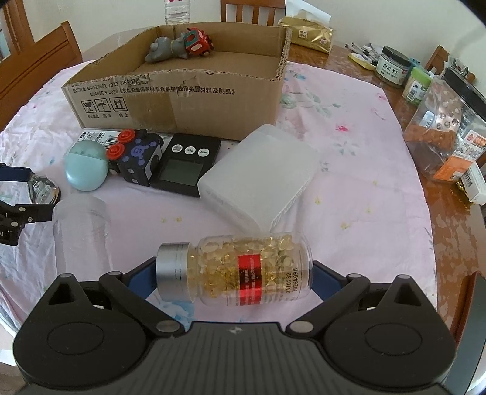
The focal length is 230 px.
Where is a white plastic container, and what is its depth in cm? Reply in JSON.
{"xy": [264, 174], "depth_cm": 16.0}
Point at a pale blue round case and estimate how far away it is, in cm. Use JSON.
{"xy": [85, 162], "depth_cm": 17.7}
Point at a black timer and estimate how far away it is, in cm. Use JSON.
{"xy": [189, 155], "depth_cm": 20.4}
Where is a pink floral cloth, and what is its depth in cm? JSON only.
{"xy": [361, 214], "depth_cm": 18.6}
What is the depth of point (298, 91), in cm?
28.5
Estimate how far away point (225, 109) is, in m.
0.185
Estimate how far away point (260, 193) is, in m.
0.153
